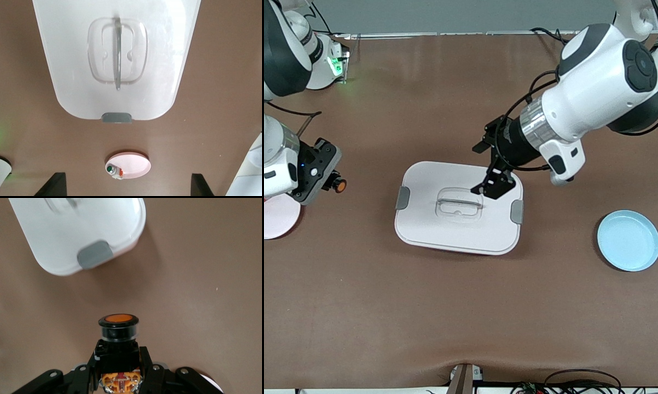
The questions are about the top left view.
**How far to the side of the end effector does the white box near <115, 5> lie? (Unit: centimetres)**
3 centimetres left.

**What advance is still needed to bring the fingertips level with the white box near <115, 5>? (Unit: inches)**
The white box near <115, 5> is 6 inches ahead.

